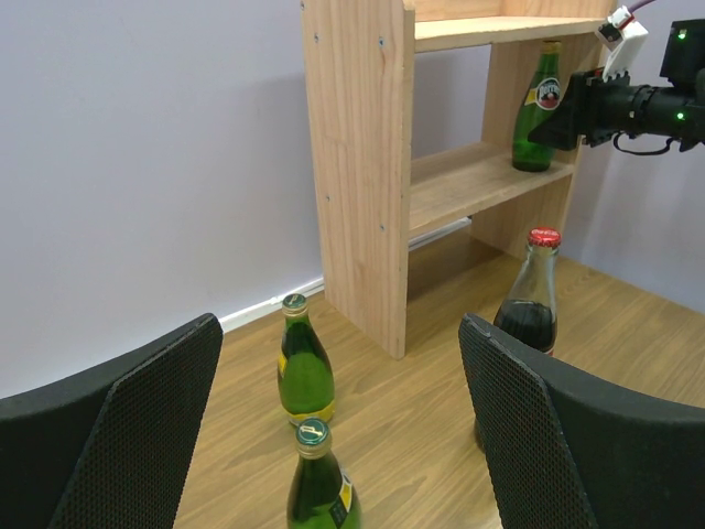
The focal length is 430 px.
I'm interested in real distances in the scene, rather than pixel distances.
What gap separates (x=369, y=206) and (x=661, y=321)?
1.732 feet

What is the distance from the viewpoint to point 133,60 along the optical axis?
518 mm

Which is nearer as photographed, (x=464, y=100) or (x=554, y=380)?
(x=554, y=380)

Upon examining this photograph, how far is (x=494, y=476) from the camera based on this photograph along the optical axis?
11.3cm

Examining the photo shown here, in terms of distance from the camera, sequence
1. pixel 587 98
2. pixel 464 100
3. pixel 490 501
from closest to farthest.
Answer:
pixel 490 501
pixel 587 98
pixel 464 100

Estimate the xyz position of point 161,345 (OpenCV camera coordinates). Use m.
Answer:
(-0.050, 0.020, 0.111)

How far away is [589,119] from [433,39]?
0.277 m

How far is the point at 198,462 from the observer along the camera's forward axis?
0.511m

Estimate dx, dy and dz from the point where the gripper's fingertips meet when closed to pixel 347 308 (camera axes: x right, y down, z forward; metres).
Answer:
(-0.007, 0.045, 0.573)

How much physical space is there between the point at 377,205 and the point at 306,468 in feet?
1.065

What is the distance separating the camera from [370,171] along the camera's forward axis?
0.536m

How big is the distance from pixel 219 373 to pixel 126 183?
294mm

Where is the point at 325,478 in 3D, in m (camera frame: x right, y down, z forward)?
(-0.024, 0.165, 0.338)

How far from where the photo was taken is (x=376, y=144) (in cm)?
50.8

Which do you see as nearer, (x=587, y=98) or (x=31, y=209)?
(x=31, y=209)

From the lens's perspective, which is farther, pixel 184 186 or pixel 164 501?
pixel 184 186

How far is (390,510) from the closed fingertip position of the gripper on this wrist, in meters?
0.390

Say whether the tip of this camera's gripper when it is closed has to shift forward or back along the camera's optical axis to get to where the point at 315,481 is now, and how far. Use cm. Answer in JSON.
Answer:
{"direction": "forward", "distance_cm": 18.7}

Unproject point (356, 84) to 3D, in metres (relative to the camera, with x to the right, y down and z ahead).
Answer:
(0.001, -0.216, 0.500)

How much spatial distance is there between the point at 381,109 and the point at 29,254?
468 millimetres

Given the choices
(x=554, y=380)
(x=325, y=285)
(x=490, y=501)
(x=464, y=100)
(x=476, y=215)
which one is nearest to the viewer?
(x=554, y=380)

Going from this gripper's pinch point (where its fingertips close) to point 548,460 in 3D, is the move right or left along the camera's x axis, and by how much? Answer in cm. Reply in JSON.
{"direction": "right", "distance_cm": 4.3}

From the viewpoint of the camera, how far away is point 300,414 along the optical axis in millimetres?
521

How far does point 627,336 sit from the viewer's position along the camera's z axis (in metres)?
0.670

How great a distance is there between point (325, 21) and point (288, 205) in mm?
303

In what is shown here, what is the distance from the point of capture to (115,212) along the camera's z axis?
0.575m

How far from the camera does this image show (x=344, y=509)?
352mm
